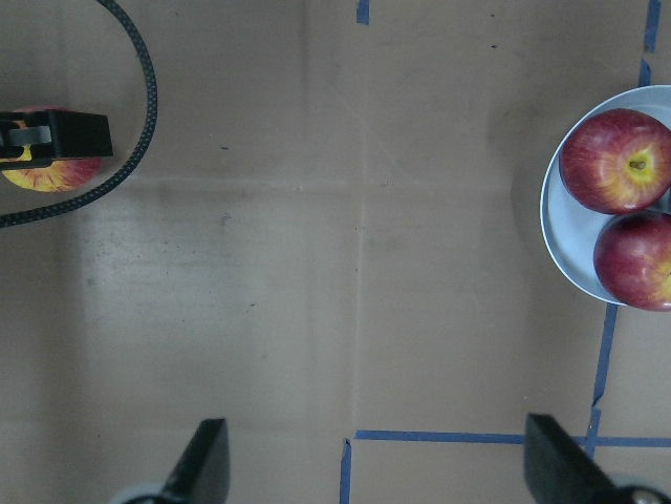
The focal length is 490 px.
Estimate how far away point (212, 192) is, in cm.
43.0
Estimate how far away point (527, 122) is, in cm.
41.3
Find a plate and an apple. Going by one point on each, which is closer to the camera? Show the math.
Plate: pixel (571, 228), depth ≈ 42.1 cm
Apple: pixel (615, 156), depth ≈ 34.8 cm
Depths: 34.8 < 42.1
Closer: apple
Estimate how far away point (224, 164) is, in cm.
42.5
